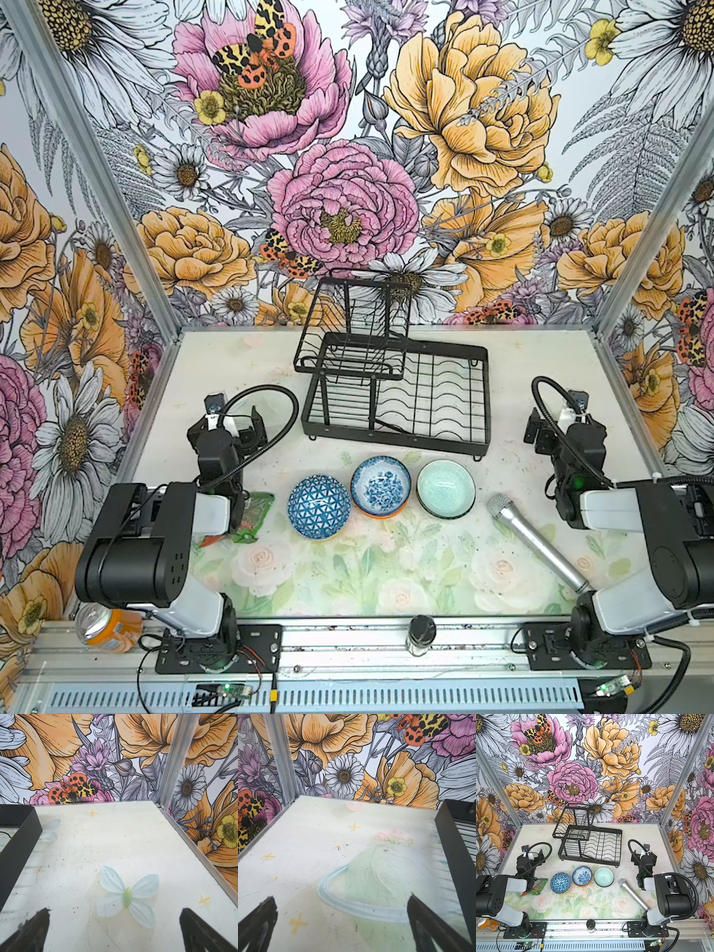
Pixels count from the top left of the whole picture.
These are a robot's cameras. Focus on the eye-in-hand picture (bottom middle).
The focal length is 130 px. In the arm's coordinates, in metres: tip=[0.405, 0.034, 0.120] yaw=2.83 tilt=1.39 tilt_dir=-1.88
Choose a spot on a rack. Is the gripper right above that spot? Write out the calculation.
Rack: at (461, 862)
Where the gripper would land: (340, 951)
Gap right in the picture ≈ 0.173 m
Gap up in the picture ≈ 0.079 m
Picture right, in the arm's axes = (cos(yaw), sin(yaw)) = (cos(2.83), sin(2.83)) = (-0.952, 0.307)
Picture up, in the arm's axes = (-sin(yaw), cos(yaw)) = (-0.307, -0.952)
Move = gap right * picture right + gap up * picture up = 0.173 * (-0.952, 0.307) + 0.079 * (-0.307, -0.952) = (-0.189, -0.022) m
Target = tip + move = (0.405, 0.034) + (-0.189, -0.022) = (0.216, 0.012) m
Length of the move = sqrt((-0.189)^2 + (-0.022)^2) = 0.190 m
Lined up (within 0.02 m)? 0.190 >= 0.02, so no
